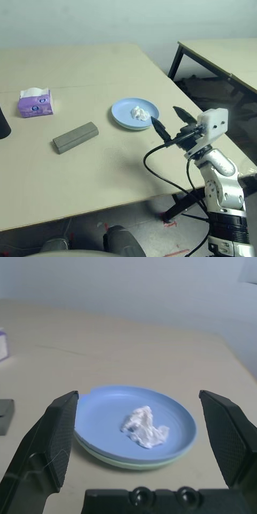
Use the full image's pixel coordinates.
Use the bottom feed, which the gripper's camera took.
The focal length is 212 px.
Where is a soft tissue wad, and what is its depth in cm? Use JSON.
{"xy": [144, 426], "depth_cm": 32.7}
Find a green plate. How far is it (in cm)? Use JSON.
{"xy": [130, 466], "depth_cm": 26.7}
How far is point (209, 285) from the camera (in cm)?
104.6
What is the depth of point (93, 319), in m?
1.052
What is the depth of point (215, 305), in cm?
107.7
